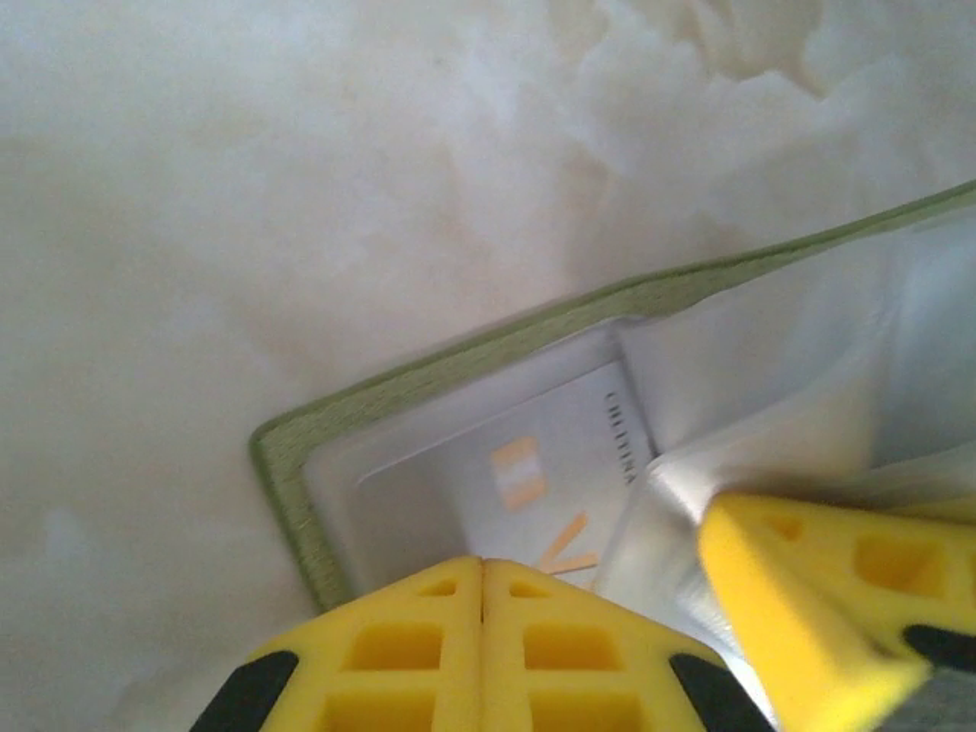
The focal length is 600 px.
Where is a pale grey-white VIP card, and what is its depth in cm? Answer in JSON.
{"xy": [520, 465], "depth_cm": 10.9}
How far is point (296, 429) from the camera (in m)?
0.092
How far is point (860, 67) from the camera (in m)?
0.140
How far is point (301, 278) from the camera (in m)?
0.090
